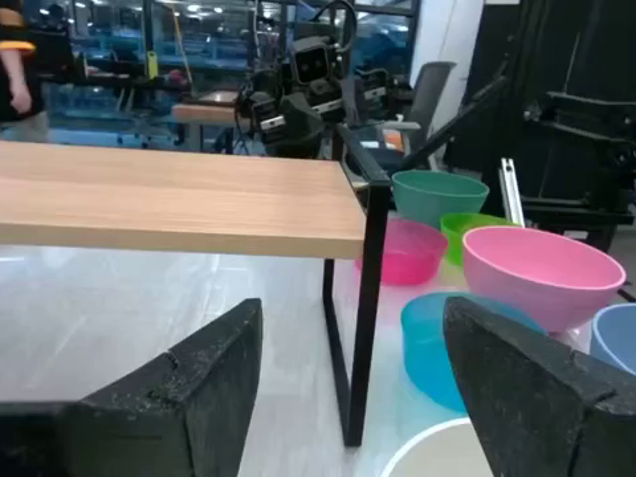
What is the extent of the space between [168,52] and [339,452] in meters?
4.583

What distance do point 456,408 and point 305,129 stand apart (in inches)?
14.65

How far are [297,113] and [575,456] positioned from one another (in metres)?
0.529

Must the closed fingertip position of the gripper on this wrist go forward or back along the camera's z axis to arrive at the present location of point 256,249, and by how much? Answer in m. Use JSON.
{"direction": "forward", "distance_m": 0.116}

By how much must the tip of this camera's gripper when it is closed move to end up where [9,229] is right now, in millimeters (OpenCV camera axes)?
(-164, -24, 102)

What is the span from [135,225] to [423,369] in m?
0.249

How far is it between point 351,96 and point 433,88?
7.370 feet

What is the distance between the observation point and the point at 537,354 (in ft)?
0.238

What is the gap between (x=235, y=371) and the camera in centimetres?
8.0

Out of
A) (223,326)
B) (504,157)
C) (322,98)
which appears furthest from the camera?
(504,157)

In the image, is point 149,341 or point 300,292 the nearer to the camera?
point 149,341

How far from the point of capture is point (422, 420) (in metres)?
0.316

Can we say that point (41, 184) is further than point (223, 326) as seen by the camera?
Yes

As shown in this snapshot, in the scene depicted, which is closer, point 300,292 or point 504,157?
point 300,292

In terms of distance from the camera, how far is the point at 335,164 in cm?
39.7

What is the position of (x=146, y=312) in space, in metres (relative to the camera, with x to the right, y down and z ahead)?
(-0.169, 0.072, 0.418)

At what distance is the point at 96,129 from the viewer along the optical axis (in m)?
4.193

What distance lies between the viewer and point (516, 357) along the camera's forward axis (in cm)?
7.5

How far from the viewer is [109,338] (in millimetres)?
377

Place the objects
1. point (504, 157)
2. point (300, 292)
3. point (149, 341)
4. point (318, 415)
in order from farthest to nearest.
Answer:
point (504, 157) → point (300, 292) → point (149, 341) → point (318, 415)

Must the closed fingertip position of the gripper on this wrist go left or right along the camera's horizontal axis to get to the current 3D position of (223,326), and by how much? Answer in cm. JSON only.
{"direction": "left", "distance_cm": 2.8}

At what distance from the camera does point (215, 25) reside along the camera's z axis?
4152mm

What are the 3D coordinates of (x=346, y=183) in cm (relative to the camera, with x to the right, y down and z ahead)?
(2.2, -4.3, 33.8)

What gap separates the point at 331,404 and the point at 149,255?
32.1 cm

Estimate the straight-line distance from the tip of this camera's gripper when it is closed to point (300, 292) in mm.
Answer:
372

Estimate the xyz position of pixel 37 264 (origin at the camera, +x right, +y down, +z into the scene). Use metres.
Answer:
(-0.322, 0.030, 0.485)

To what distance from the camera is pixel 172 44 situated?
4.139 meters
